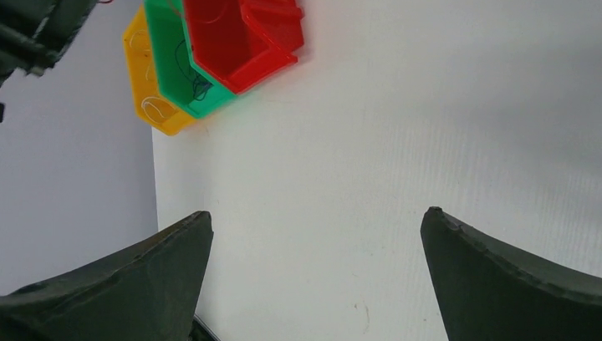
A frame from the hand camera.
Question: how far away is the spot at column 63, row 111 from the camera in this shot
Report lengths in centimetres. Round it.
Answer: It's 74 cm away.

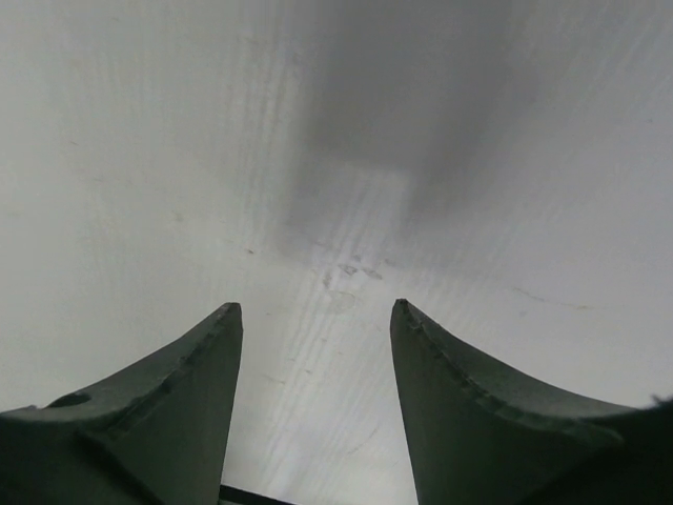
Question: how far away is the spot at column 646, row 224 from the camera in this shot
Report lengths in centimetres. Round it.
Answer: It's 15 cm away.

